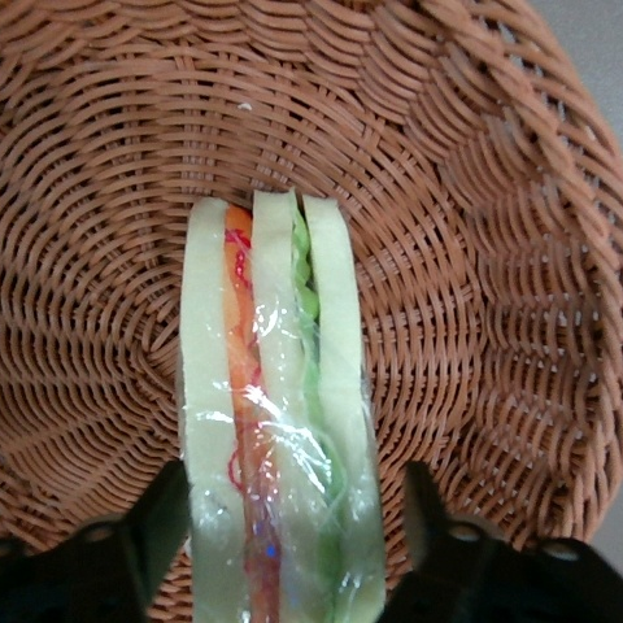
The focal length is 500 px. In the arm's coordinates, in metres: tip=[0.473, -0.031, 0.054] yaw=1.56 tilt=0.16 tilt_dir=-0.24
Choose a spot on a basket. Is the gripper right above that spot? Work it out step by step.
Basket: pixel (81, 120)
Going straight down, the gripper lands at: (299, 479)
Gap right in the image ≈ -0.074 m
Gap up in the image ≈ 0.112 m
Image right, in the arm's axes = (cos(yaw), sin(yaw)) = (cos(1.56), sin(1.56)) = (0.011, 1.000)
Image up, in the arm's axes = (-sin(yaw), cos(yaw)) = (-1.000, 0.011)
Move = gap right · image right + gap up · image up = -0.074 · (0.011, 1.000) + 0.112 · (-1.000, 0.011) = (-0.113, -0.073) m
New position = tip + move = (0.473, -0.031) + (-0.113, -0.073) = (0.360, -0.104) m
Distance to move = √((-0.113)² + (-0.073)²) = 0.135 m
Lined up (within 0.02 m)? 0.135 ≥ 0.02, so no
